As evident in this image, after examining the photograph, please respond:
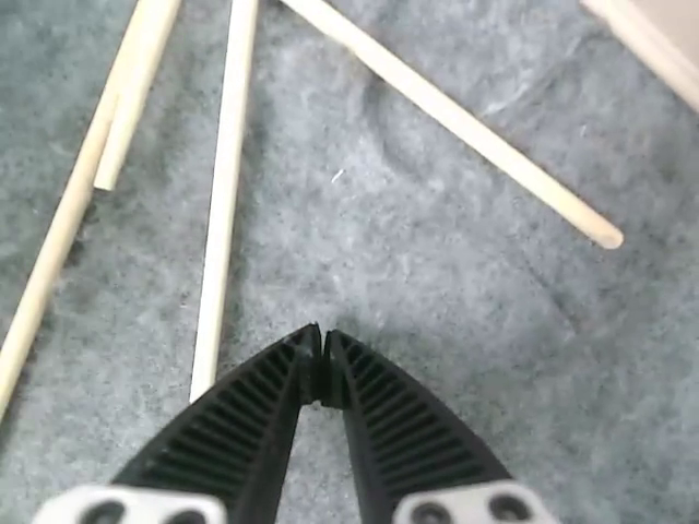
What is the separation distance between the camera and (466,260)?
0.429 ft

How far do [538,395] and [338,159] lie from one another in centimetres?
8.3

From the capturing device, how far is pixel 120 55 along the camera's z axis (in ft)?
0.412

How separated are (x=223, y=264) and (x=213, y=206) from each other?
0.015 meters

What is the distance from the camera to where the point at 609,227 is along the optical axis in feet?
0.425

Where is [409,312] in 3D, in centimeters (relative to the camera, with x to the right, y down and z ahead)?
(1.3, 1.3, 13.2)

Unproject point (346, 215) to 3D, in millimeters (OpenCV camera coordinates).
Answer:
(-3, -13, 130)

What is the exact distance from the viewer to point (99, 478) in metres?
0.135

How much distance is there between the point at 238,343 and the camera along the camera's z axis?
132 millimetres

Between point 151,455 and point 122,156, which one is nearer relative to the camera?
point 151,455

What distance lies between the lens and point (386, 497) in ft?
0.257

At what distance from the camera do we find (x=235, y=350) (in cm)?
13.2

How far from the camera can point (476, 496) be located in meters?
0.074

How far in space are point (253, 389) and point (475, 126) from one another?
0.084 meters

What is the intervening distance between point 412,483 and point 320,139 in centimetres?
8.5

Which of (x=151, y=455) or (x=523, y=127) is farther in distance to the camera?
(x=523, y=127)

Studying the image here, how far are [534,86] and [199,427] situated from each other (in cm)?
11.2

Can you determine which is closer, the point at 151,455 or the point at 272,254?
the point at 151,455

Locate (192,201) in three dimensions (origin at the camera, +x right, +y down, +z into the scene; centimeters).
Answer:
(-4.4, -1.6, 12.9)

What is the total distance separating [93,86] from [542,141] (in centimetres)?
11.7

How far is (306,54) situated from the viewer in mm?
126
